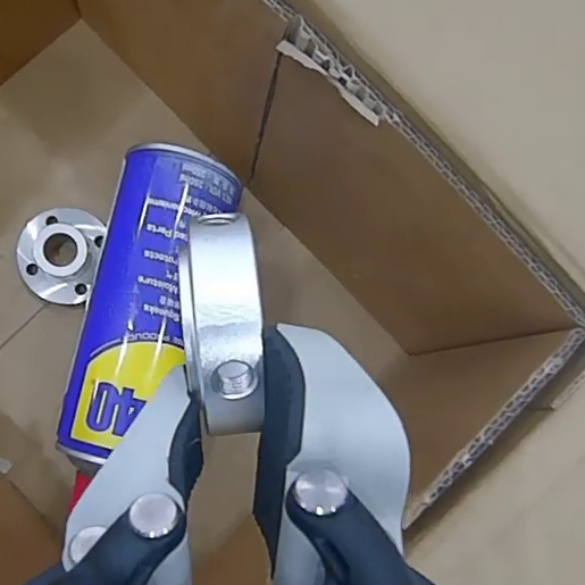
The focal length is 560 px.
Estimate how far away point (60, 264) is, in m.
0.315
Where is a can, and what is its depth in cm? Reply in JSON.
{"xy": [132, 343], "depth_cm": 25.6}
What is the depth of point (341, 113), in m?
0.198
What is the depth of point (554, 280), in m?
0.177
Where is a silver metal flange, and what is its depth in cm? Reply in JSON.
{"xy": [223, 323], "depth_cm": 11.5}
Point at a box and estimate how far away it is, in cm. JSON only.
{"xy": [0, 2], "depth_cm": 27.0}
